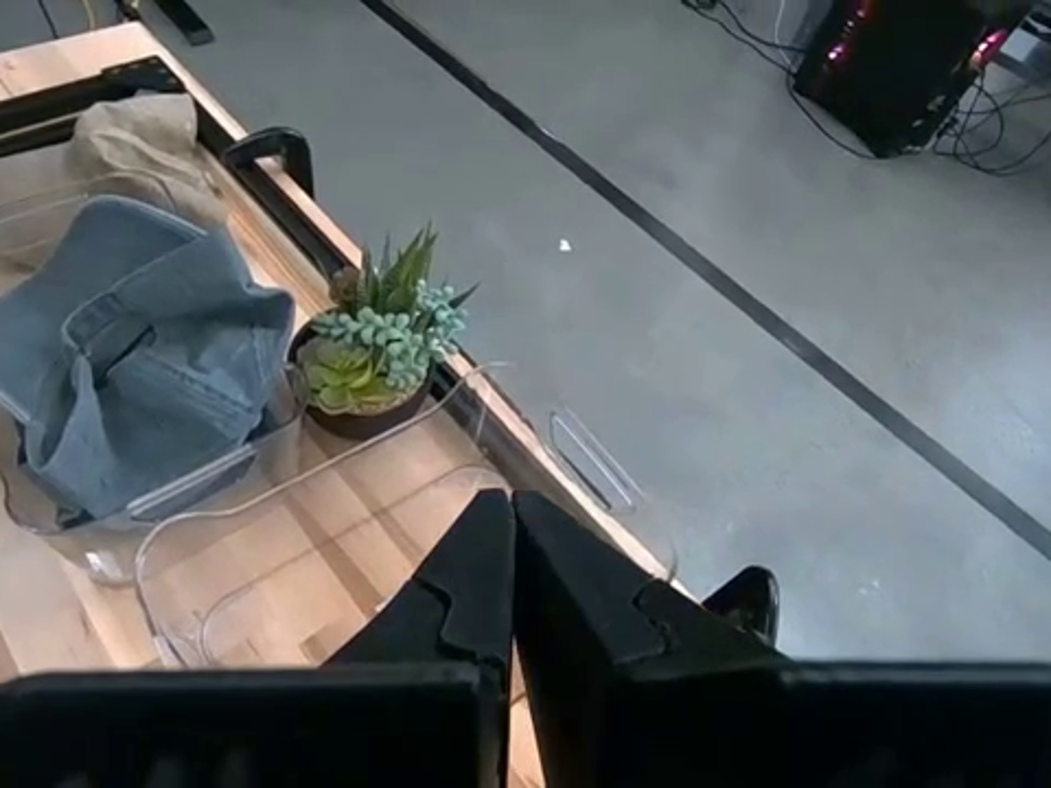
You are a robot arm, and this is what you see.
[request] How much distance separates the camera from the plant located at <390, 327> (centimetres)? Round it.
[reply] Roughly 45 centimetres.
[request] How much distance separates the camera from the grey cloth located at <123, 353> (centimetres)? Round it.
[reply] Roughly 46 centimetres.
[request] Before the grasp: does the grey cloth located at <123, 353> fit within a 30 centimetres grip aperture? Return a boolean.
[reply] True
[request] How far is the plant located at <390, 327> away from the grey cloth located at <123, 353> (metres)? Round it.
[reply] Roughly 0.18 metres.
